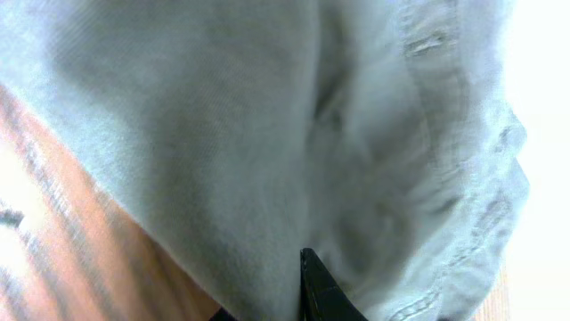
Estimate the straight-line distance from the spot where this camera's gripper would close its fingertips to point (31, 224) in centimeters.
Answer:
8.1

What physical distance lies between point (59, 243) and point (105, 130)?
0.041 meters

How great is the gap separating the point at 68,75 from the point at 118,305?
0.082 metres

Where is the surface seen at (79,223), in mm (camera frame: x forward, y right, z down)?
(97, -71, 21)

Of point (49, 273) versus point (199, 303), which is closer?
point (49, 273)

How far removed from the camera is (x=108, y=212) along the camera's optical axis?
102mm

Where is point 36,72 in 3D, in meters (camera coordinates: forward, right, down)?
(0.084, -0.074, -0.026)

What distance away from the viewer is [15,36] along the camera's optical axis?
0.081 metres

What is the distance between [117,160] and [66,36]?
3.9 centimetres

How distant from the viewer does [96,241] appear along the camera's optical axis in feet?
0.331

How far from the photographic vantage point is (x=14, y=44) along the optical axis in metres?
0.081

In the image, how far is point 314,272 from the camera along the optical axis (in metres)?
0.076

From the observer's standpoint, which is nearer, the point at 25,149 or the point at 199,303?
the point at 25,149

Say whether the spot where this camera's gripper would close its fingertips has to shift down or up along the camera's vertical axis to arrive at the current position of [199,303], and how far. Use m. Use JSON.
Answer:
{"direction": "down", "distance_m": 0.026}

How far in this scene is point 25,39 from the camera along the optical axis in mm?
82

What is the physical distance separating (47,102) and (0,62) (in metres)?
0.014

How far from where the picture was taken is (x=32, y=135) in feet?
0.291

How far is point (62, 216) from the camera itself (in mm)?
95

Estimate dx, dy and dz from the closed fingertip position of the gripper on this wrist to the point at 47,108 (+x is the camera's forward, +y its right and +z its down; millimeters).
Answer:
(-7, -73, -50)

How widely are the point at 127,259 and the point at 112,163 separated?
3.8cm

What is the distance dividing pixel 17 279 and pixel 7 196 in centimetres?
2.7

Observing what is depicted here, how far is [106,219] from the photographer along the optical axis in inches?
4.00

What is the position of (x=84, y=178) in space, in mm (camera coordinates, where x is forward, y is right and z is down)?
(97, -69, 6)
